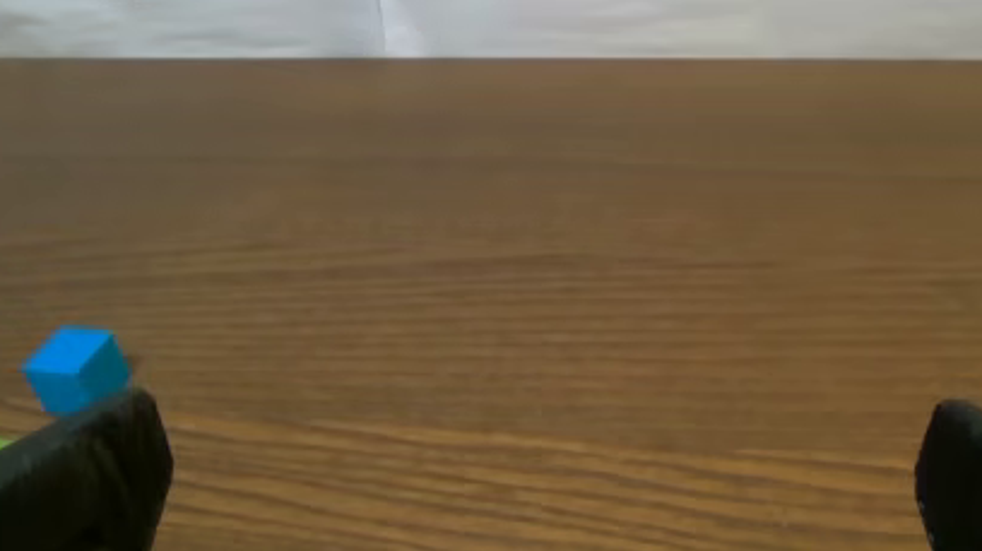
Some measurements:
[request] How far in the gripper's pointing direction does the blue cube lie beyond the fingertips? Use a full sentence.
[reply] The forward distance from the fingertips along the gripper's axis to the blue cube is 0.180 m.
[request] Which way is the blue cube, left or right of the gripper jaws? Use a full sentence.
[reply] To line up with the blue cube, the gripper must shift left.
